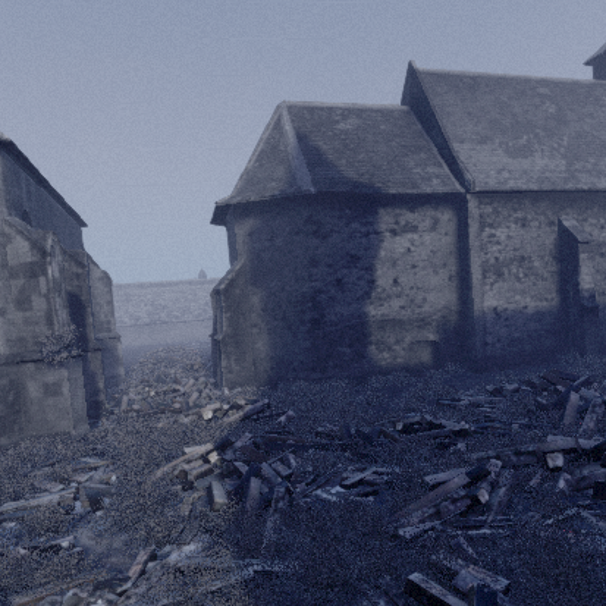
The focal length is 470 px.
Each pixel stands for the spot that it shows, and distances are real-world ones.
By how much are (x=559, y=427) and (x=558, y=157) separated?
15305mm

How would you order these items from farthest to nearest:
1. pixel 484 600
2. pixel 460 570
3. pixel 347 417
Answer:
pixel 347 417 → pixel 460 570 → pixel 484 600

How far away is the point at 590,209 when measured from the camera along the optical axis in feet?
64.3

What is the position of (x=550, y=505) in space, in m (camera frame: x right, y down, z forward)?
(3.17, 2.60, 5.79)

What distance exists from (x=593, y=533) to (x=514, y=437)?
2952mm

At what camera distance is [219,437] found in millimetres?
10090

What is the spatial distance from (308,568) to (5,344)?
984 cm

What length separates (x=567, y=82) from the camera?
23841 millimetres

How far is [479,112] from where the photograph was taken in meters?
21.1

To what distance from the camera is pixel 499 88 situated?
2239 cm

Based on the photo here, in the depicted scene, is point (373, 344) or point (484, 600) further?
point (373, 344)

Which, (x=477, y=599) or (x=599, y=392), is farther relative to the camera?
(x=599, y=392)

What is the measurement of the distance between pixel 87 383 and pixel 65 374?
331cm

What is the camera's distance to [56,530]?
6.60 meters

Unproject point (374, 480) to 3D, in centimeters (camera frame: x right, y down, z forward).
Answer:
(117, 289, 739)

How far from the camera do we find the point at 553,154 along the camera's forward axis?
20.4 m

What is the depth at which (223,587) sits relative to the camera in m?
4.49

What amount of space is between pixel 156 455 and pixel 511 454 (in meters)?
6.65

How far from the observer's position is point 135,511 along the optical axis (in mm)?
6326

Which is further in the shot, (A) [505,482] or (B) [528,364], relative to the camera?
(B) [528,364]

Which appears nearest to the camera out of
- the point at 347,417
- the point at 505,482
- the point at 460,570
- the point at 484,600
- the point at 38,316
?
the point at 484,600

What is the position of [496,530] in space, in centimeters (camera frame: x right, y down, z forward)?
(219, 258, 510)

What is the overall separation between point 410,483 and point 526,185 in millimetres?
15270
